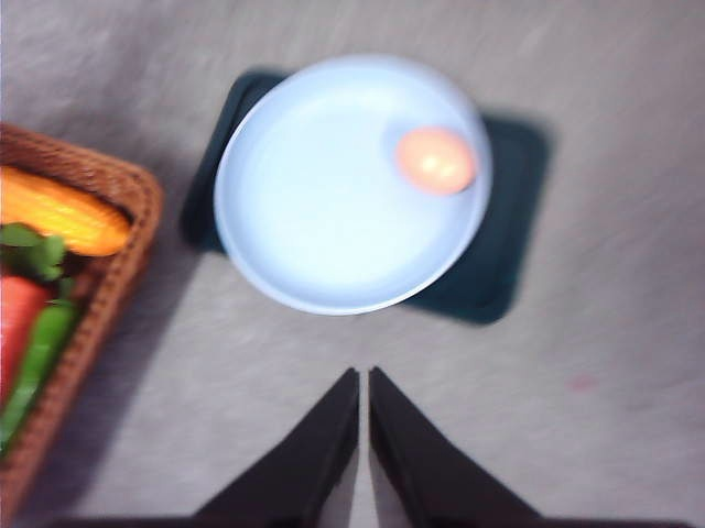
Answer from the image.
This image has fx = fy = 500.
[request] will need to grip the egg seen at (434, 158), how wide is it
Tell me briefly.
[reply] 5.3 cm wide.
